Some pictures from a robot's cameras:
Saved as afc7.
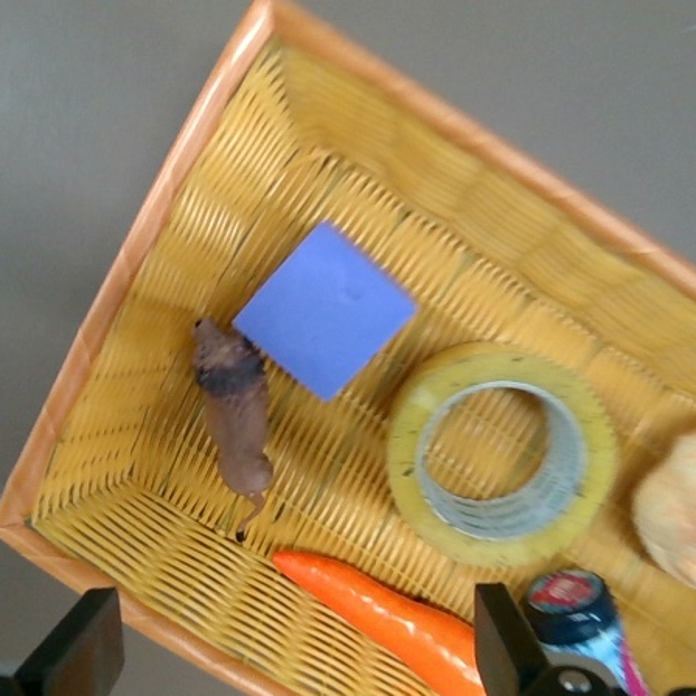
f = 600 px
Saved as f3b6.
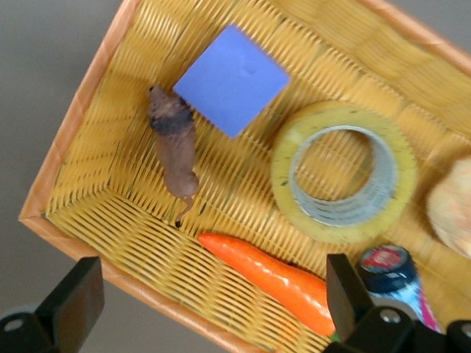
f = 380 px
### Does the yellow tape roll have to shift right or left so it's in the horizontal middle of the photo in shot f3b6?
Left

